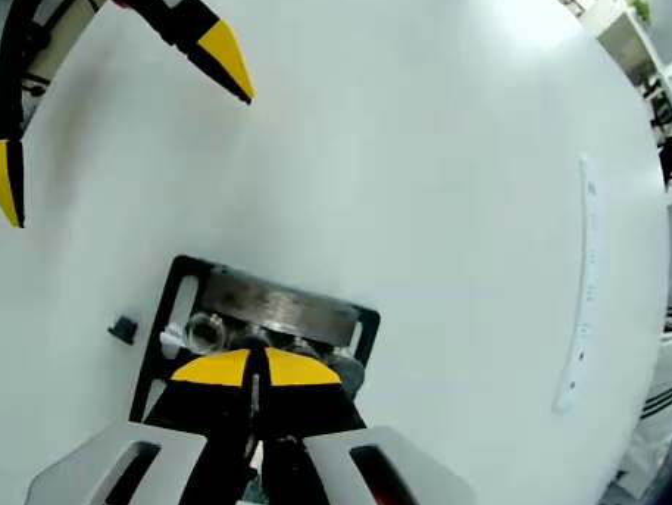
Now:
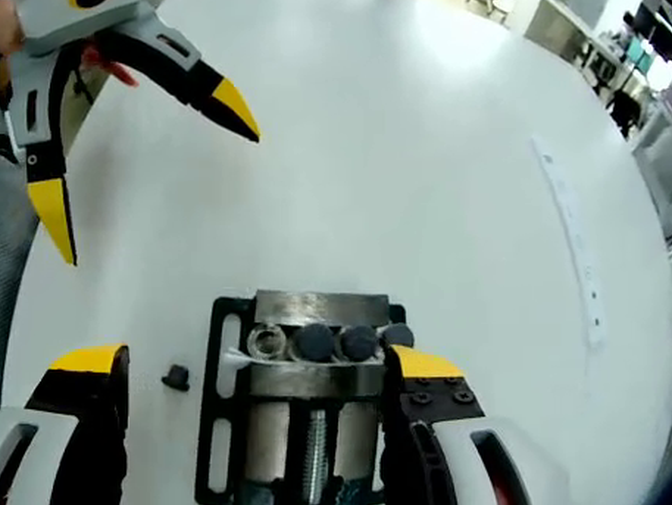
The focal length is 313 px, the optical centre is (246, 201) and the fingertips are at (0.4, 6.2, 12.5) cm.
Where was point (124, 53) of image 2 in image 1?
out of view
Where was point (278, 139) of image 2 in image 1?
[290, 90]
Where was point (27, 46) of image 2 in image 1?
out of view
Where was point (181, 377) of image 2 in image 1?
[127, 331]
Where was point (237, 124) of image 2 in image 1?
[226, 80]
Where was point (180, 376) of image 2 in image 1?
[126, 330]
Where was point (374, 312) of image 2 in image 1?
[339, 325]
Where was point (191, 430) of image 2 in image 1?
[129, 383]
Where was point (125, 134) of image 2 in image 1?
[120, 55]
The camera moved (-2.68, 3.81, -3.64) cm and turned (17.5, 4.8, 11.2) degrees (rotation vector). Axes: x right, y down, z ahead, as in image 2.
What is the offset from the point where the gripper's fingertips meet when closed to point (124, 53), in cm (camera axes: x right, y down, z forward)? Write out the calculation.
Match in image 1: out of view, so can't triangulate
Depth by eye ≈ 19.0 cm
Right of the camera ≈ -8.6 cm
Down from the camera ≈ -10.4 cm
Offset = (right, down, depth) - fingertips = (-8.6, -10.4, 19.0) - (0.4, 6.2, 12.5) = (-9.0, -16.6, 6.5) cm
If I closed now, would that point be between the fingertips? no
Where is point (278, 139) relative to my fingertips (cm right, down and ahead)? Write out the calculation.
Match in image 1: (290, 90)
Lens distortion: too large to triangulate
Depth by eye ≈ 28.5 cm
Right of the camera ≈ 2.9 cm
Down from the camera ≈ -5.8 cm
Offset = (right, down, depth) - fingertips = (2.9, -5.8, 28.5) - (0.4, 6.2, 12.5) = (2.5, -12.0, 16.0) cm
If I closed now, would that point be between the fingertips? no
